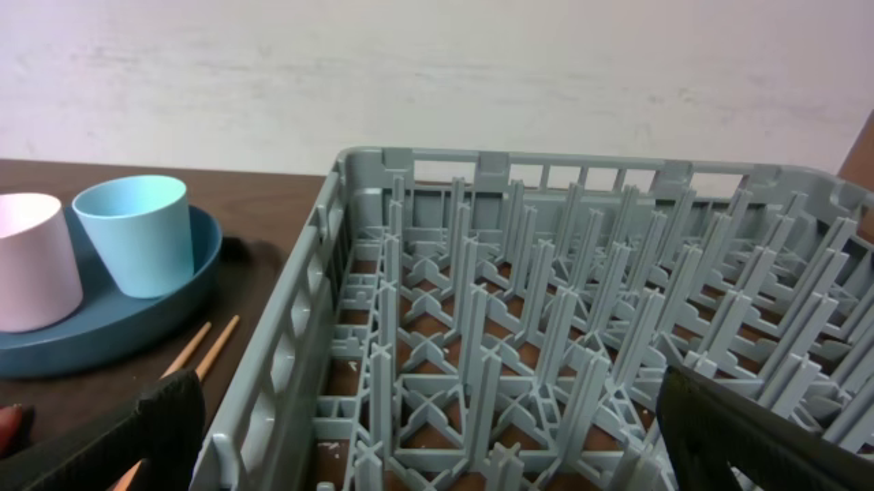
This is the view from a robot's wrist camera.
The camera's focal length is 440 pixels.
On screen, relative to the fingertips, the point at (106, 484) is lower.
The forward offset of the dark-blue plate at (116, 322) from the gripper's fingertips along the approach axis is 15.6 cm.
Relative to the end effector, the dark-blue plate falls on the left.
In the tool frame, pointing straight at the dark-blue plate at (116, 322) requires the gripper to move down.
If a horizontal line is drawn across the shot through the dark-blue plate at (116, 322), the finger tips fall below it.
